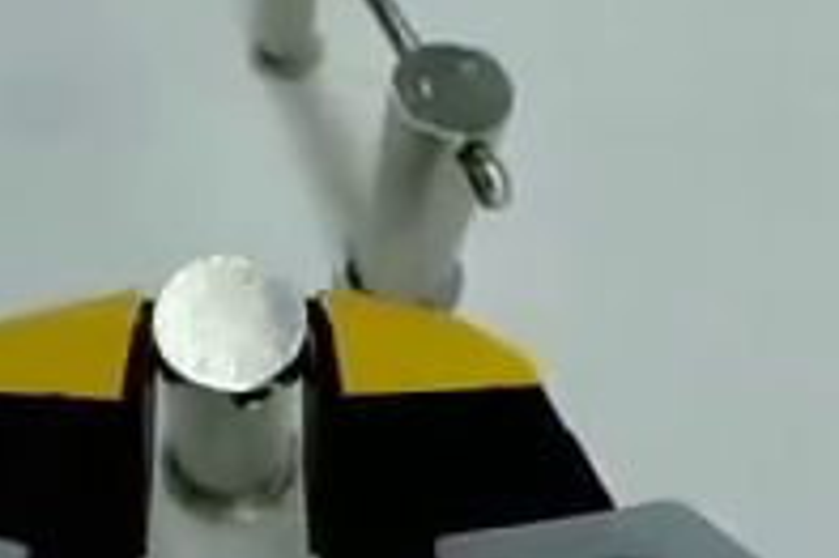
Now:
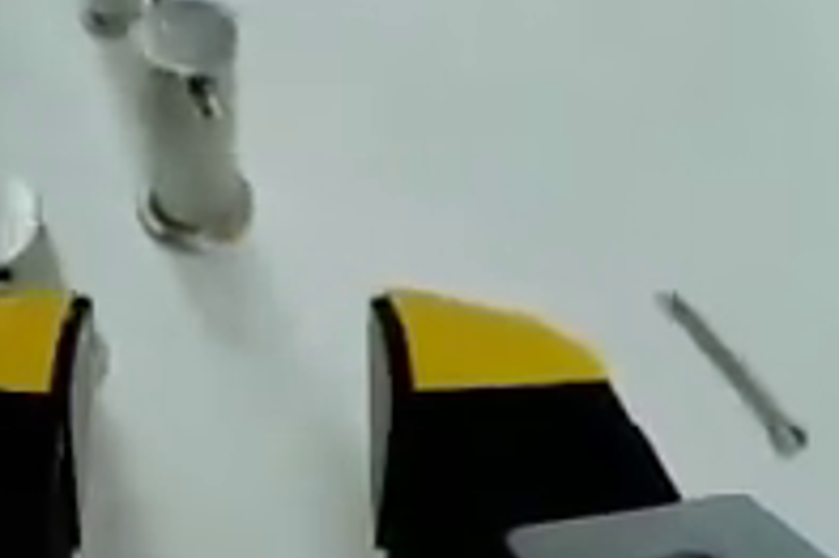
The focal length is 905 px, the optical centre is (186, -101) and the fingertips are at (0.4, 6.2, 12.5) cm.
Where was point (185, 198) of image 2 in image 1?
[393, 273]
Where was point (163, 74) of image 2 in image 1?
[424, 138]
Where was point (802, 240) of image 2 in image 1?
out of view
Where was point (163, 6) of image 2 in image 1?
[416, 57]
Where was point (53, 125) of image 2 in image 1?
[206, 171]
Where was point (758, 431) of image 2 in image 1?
out of view
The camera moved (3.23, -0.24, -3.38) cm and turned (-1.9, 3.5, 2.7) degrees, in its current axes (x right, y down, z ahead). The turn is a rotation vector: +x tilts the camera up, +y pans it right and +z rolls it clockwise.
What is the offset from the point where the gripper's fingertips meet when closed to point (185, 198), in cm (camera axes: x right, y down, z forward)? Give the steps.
In image 1: (393, 273)
Lens distortion: too large to triangulate
Estimated depth ≈ 18.8 cm
Right of the camera ≈ 0.0 cm
Down from the camera ≈ 6.5 cm
Offset = (right, down, depth) - fingertips = (0.0, 6.5, 18.8) - (0.4, 6.2, 12.5) = (-0.4, 0.3, 6.3) cm
Between the fingers? no
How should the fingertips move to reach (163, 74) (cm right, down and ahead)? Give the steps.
In image 1: (424, 138)
Lens distortion: small
Without the rotation = (424, 138) rotated by (1.9, -3.5, -2.7) degrees = (374, 93)
Shift in x = 374 - 163 = 211 px
Pixels from centre = 374 - 186 = 188 px
Depth = (focal length × move right - pixels from centre × move ahead) / shift = (905 × 3.23 - 188 × (-3.38)) / 211 = (2923.15 - (-635.44)) / 211 = 3558.59 / 211 = 16.9 cm
Right of the camera = (x - centre x) × depth / focal length = (163 - 186) × 16.9 / 905 = -0.4 cm
Down from the camera = (y - centre y) × depth / focal length = (74 - (-101)) × 16.9 / 905 = 3.3 cm
Offset = (right, down, depth) - fingertips = (-0.4, 3.3, 16.9) - (0.4, 6.2, 12.5) = (-0.8, -2.9, 4.4) cm
Between the fingers? no
